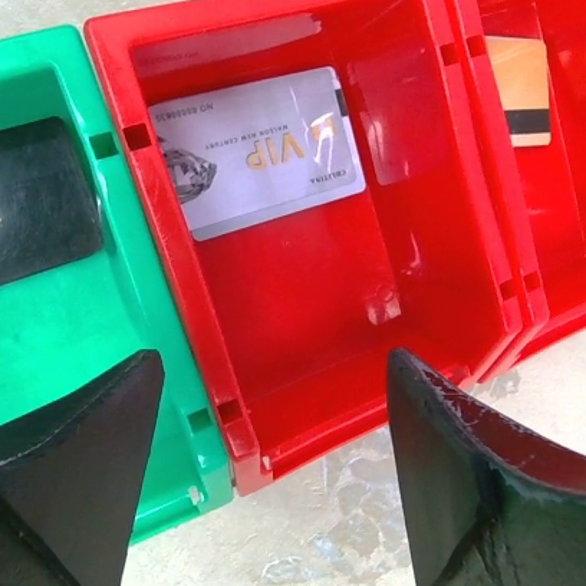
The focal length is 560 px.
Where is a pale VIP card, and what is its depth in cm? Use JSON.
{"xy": [259, 151], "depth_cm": 24.8}
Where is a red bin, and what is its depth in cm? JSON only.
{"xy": [298, 302], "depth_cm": 26.3}
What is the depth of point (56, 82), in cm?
17.2
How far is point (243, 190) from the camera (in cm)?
24.7
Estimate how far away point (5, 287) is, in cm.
22.4
